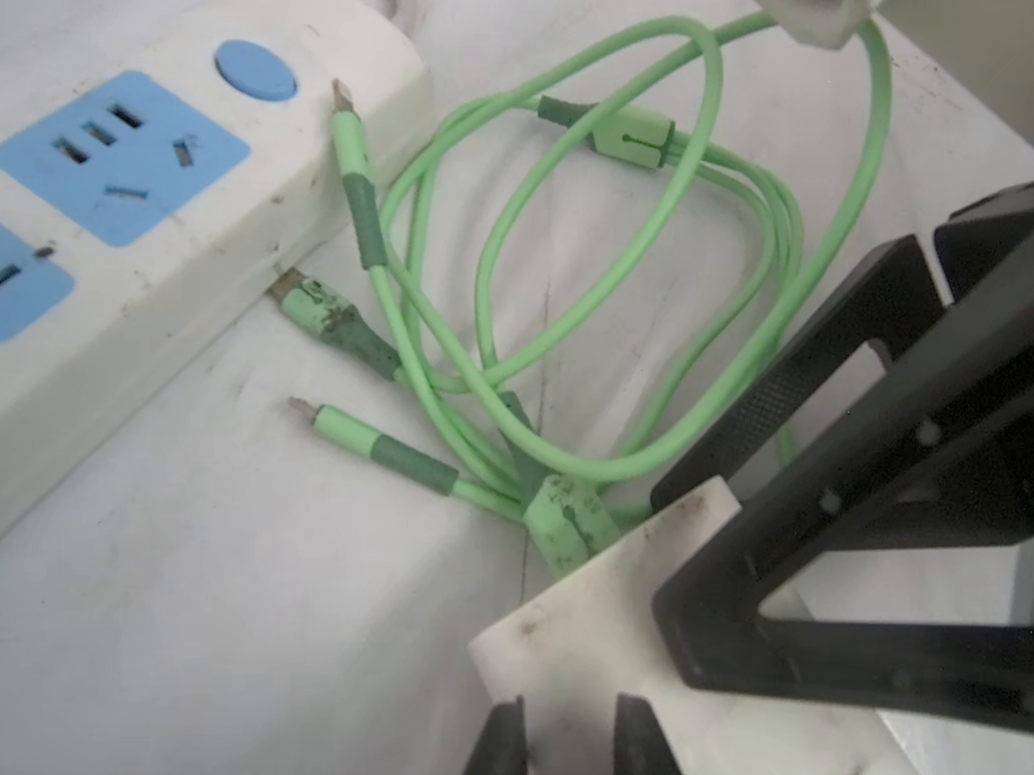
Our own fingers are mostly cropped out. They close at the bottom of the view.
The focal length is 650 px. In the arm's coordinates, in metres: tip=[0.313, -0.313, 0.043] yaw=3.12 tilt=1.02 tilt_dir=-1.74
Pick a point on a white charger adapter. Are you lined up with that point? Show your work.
White charger adapter: at (742, 771)
Spot straight below the gripper: (573, 741)
Offset right in the image ~ 0.024 m
Offset up in the image ~ -0.004 m
Image right, in the arm's axes = (cos(yaw), sin(yaw)) = (cos(3.12), sin(3.12)) = (-1.000, 0.022)
Image up, in the arm's axes = (-sin(yaw), cos(yaw)) = (-0.022, -1.000)
Move = offset right * image right + offset up * image up = 0.024 * (-1.000, 0.022) + (-0.004) * (-0.022, -1.000) = (-0.024, 0.005) m
Target = tip + move = (0.313, -0.313) + (-0.024, 0.005) = (0.289, -0.308) m
Length of the move = sqrt((-0.024)**2 + 0.005**2) = 0.025 m
Lined up (within 0.02 m)? 0.025 >= 0.02, so no
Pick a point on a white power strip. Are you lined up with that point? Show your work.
White power strip: at (59, 450)
Spot straight below the gripper: (573, 741)
Offset right in the image ~ -0.092 m
Offset up in the image ~ 0.045 m
Image right, in the arm's axes = (cos(yaw), sin(yaw)) = (cos(3.12), sin(3.12)) = (-1.000, 0.022)
Image up, in the arm's axes = (-sin(yaw), cos(yaw)) = (-0.022, -1.000)
Move = offset right * image right + offset up * image up = -0.092 * (-1.000, 0.022) + 0.045 * (-0.022, -1.000) = (0.091, -0.047) m
Target = tip + move = (0.313, -0.313) + (0.091, -0.047) = (0.404, -0.360) m
Length of the move = sqrt(0.091**2 + (-0.047)**2) = 0.102 m
Lined up (within 0.02 m)? 0.102 >= 0.02, so no
